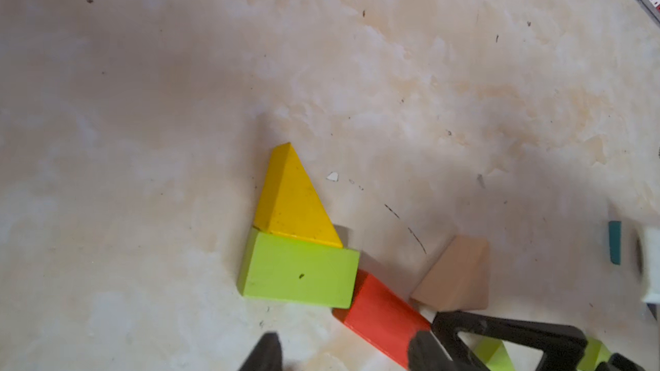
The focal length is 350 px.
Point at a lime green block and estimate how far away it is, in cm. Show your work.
Position in the image: (299, 271)
Opposite edges: (243, 260), (353, 285)
Size in the image = √((353 - 243)² + (285 - 260)²) = 113 px
Actual size ≈ 6.1 cm
Distance from the camera = focal length × actual size / size in the image = 350 × 6.1 / 113 = 18.9 cm
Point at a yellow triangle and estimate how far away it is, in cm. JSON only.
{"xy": [292, 214], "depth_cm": 16.3}
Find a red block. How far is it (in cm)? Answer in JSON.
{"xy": [381, 318], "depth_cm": 19.6}
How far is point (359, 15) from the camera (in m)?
0.223
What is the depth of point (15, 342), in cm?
13.6
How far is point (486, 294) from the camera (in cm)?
22.9
